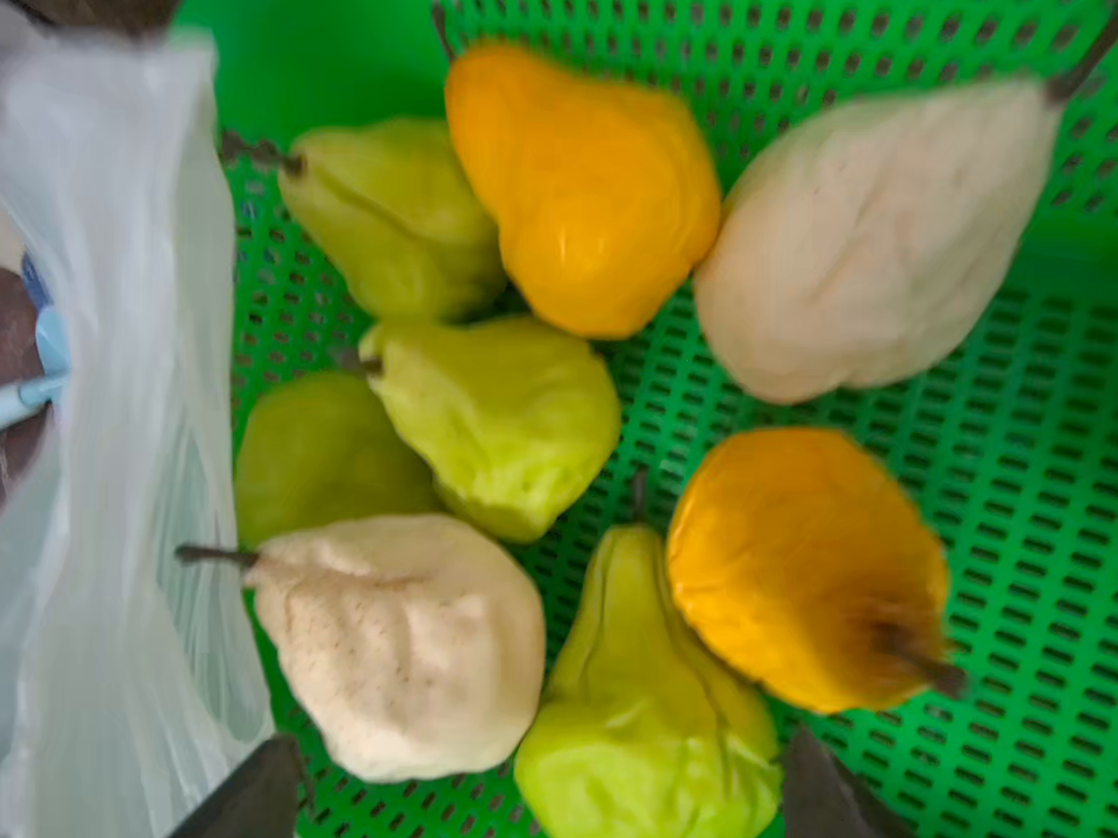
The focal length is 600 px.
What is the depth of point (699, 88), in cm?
17.0
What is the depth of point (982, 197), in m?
0.130
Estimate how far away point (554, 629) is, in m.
0.216
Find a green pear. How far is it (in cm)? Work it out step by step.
Pixel: (497, 397)
Edge pixels: (453, 326), (571, 503)
Size in pixels = sqrt((571 - 453)^2 + (503 - 326)^2) = 213 px
True size: about 6.1 cm
Depth = focal length * true size / size in pixels = 600 * 6.1 / 213 = 17.2 cm
